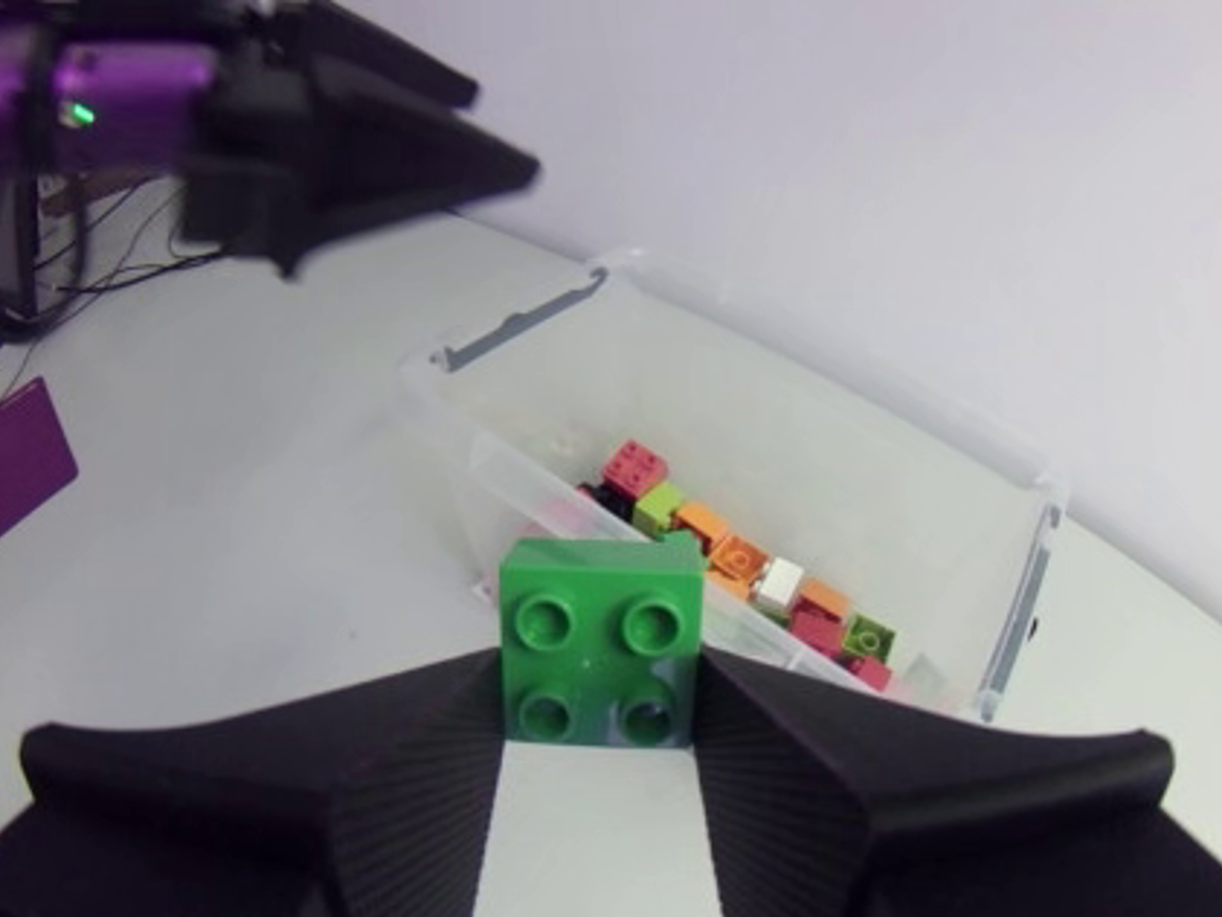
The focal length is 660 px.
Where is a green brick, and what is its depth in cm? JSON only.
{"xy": [596, 596], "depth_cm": 9.8}
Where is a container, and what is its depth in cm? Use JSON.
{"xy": [880, 488], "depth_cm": 33.9}
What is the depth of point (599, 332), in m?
0.385
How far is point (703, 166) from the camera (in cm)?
56.6
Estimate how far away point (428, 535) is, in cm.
44.6
